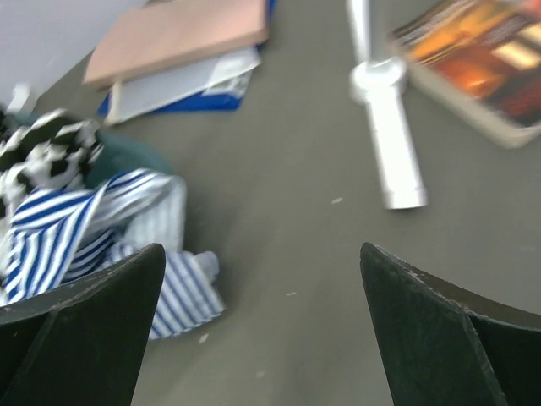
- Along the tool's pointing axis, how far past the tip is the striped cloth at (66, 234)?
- 0.048 m
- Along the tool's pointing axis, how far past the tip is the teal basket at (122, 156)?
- 0.173 m
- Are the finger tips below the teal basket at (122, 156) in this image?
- yes
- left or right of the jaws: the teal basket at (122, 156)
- left
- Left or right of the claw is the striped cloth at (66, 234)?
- left
